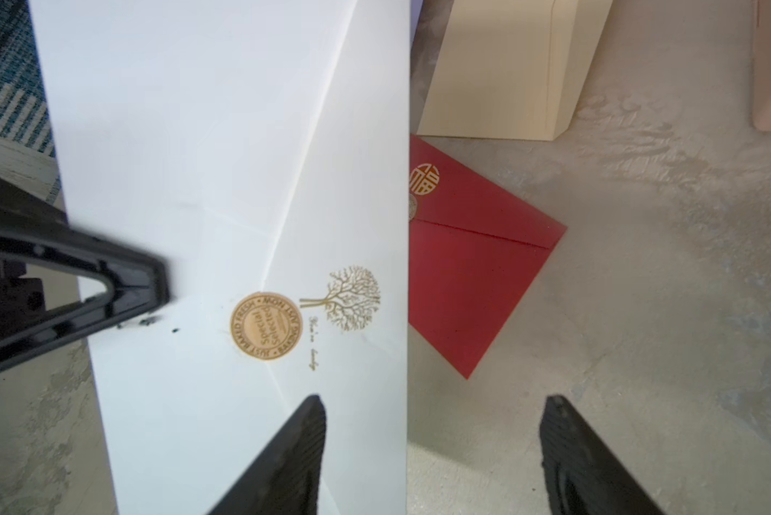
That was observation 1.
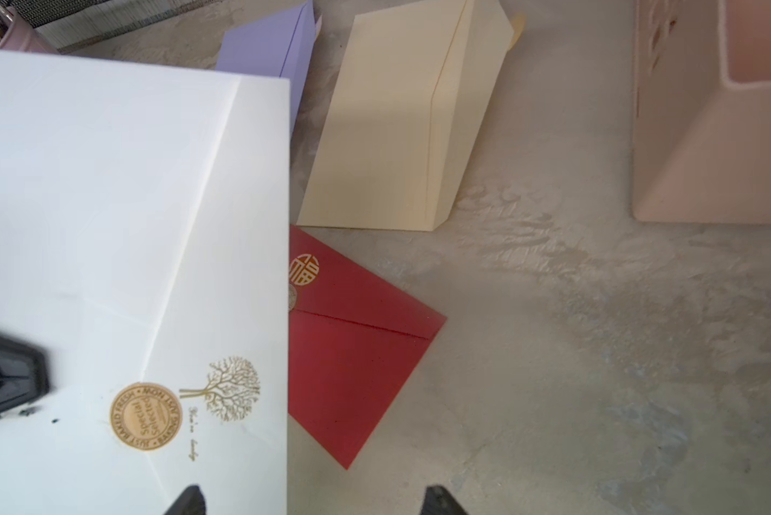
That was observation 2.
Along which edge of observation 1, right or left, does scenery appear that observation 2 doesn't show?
left
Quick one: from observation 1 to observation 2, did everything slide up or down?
down
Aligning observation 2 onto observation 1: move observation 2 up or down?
up
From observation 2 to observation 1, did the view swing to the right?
no
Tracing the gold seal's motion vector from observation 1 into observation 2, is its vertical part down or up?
down
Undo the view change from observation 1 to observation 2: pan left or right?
left
